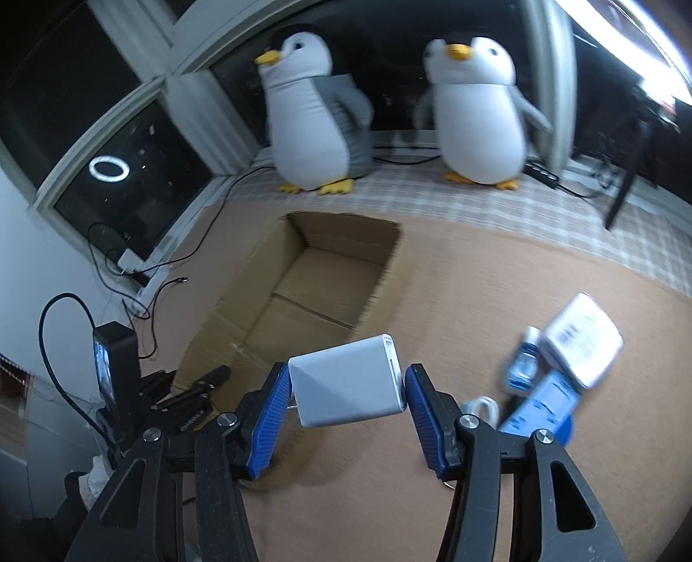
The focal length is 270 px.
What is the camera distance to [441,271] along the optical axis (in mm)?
271

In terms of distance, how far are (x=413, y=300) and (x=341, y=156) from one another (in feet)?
0.835

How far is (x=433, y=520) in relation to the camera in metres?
0.155

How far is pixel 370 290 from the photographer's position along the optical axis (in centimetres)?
28.2

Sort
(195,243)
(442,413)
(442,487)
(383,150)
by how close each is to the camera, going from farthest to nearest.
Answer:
(195,243) > (383,150) > (442,487) > (442,413)

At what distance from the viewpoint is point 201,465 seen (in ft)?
0.174

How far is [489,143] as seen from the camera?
0.245 m

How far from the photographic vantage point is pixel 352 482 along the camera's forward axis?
19.6 cm

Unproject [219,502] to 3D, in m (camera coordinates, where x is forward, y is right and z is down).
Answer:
(0.043, -0.029, 0.047)

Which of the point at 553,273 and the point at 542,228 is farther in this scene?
the point at 542,228

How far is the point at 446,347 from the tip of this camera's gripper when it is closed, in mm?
135

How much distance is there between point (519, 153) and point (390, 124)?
10.26 inches

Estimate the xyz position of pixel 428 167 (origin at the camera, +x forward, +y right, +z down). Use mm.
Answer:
(370, 128, -208)

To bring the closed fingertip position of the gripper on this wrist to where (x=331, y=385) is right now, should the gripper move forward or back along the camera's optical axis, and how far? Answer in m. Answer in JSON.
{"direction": "back", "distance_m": 0.018}

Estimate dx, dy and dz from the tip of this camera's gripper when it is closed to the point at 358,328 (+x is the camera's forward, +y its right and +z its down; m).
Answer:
(0.065, 0.007, -0.016)

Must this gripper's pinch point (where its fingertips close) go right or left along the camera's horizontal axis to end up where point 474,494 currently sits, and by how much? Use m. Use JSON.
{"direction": "right", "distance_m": 0.029}

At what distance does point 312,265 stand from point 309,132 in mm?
206

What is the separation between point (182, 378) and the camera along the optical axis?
0.254m

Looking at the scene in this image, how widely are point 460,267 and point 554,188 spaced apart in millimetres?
211

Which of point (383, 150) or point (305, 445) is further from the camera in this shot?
point (383, 150)

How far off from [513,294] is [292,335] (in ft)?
0.786

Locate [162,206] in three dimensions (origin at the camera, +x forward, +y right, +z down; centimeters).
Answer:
(53.7, -47.7, -24.2)

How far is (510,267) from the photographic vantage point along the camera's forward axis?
9.53 inches

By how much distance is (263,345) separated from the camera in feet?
0.985

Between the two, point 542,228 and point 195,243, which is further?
point 195,243

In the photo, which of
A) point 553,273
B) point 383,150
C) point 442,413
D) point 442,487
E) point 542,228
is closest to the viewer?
point 442,413

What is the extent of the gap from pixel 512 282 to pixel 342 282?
0.612 feet
